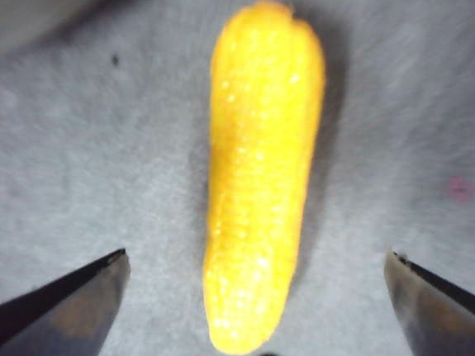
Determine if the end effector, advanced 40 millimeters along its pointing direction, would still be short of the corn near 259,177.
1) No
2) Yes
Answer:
1
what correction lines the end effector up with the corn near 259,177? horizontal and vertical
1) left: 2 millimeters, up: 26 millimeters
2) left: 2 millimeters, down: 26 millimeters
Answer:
1
